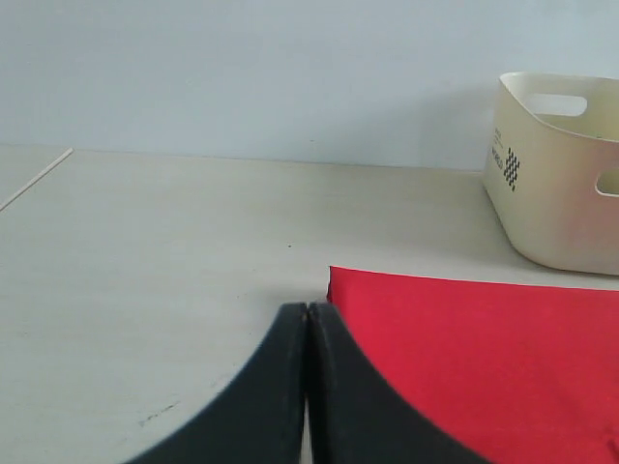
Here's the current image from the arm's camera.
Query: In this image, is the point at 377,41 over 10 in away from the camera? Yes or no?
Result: yes
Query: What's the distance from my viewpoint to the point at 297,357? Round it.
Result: 9 cm
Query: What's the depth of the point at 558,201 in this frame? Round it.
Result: 43 cm
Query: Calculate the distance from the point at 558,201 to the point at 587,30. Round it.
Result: 27 cm
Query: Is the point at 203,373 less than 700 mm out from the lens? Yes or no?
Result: yes
